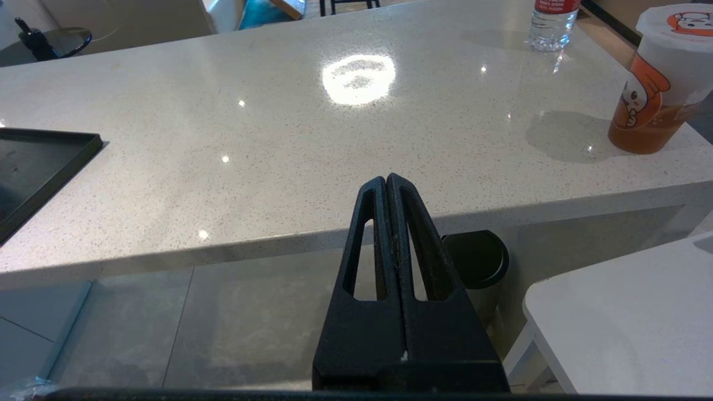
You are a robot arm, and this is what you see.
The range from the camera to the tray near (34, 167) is 0.52 m.
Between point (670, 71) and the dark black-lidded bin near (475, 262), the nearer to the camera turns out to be point (670, 71).
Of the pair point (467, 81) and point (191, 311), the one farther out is point (191, 311).
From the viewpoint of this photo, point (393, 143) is 0.47 m away.
